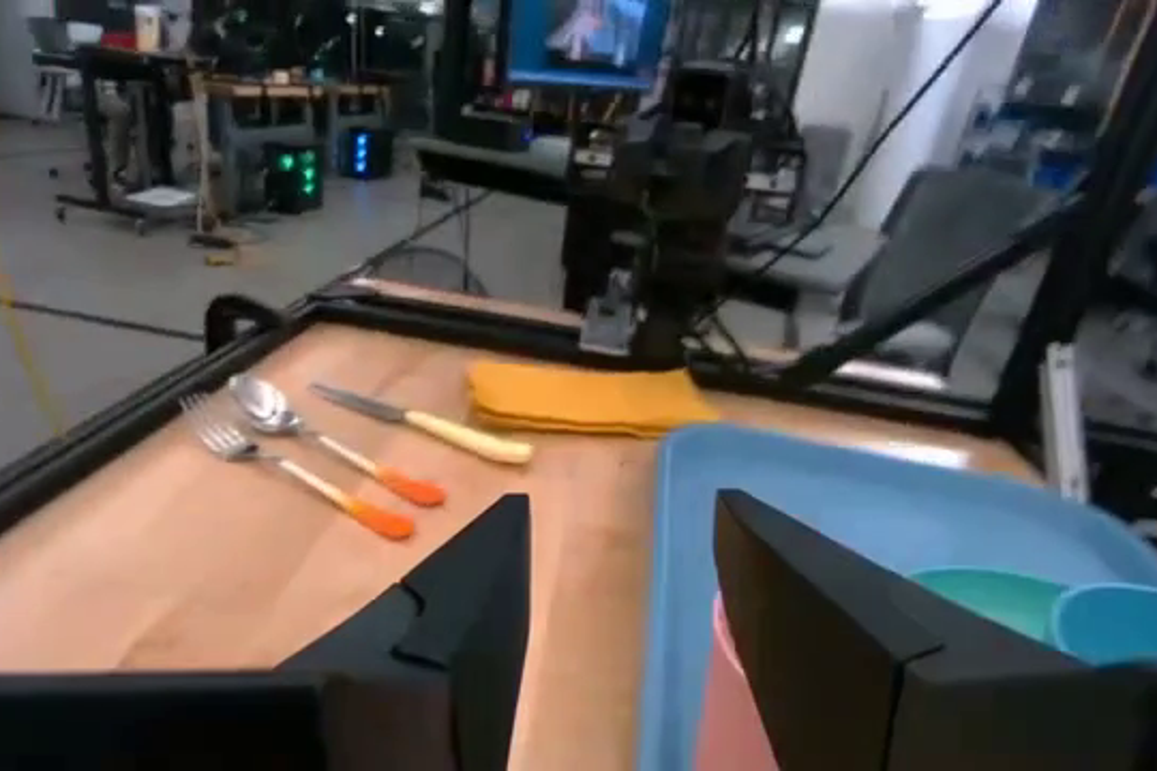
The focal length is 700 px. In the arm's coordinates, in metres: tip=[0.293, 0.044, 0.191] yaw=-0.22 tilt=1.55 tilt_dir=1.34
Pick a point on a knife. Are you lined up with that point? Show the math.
Knife: at (500, 450)
Going straight down, the gripper lands: below the image
Error right in the image ≈ -0.025 m
Error up in the image ≈ 0.377 m
Image right, in the arm's axes = (cos(yaw), sin(yaw)) = (cos(-0.22), sin(-0.22)) = (0.976, -0.218)
Image up, in the arm's axes = (-sin(yaw), cos(yaw)) = (0.218, 0.976)
Move = error right × image right + error up × image up = -0.025 × (0.976, -0.218) + 0.377 × (0.218, 0.976) = (0.058, 0.373) m
Goal = tip + move = (0.293, 0.044) + (0.058, 0.373) = (0.351, 0.417) m
Length of the move = √(0.058² + 0.373²) = 0.377 m
Lined up (within 0.02 m)? 0.377 ≥ 0.02, so no
